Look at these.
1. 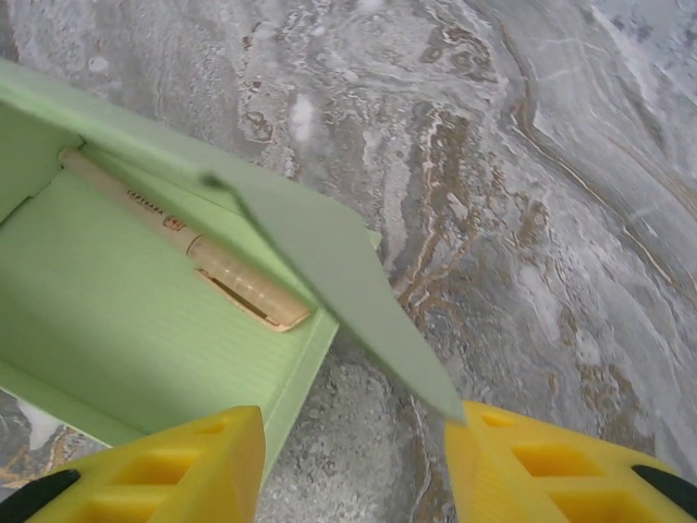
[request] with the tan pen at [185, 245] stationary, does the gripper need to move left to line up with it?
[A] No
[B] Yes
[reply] [B] Yes
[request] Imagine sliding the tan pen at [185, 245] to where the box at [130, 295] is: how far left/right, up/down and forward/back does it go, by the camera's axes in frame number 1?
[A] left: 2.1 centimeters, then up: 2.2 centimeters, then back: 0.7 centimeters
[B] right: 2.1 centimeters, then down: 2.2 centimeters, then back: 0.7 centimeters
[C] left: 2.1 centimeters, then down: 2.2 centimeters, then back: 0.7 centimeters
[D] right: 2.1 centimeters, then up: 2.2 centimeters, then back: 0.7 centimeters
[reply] [C] left: 2.1 centimeters, then down: 2.2 centimeters, then back: 0.7 centimeters
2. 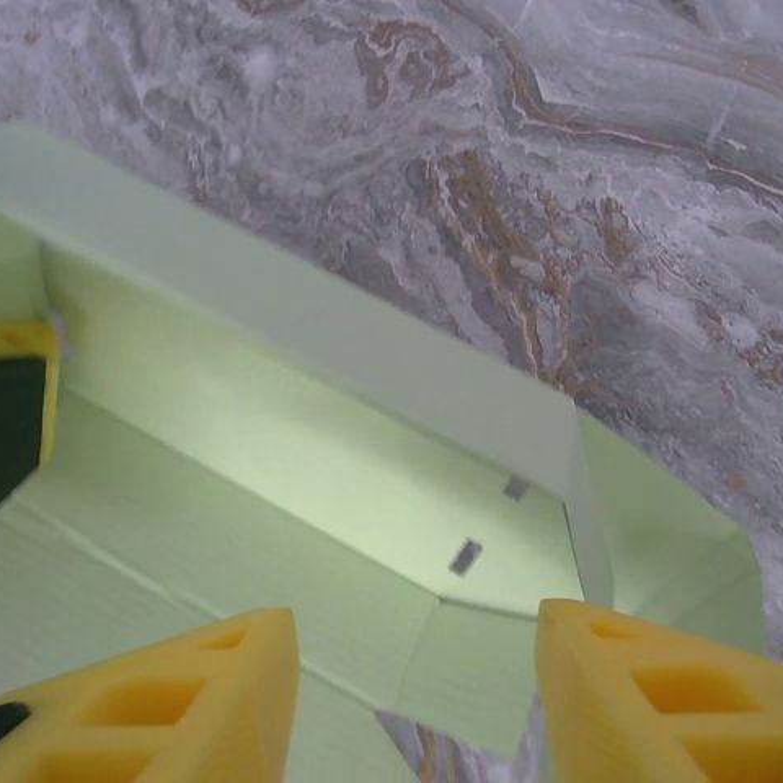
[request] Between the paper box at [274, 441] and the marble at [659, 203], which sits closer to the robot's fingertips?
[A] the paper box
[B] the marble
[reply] [A] the paper box
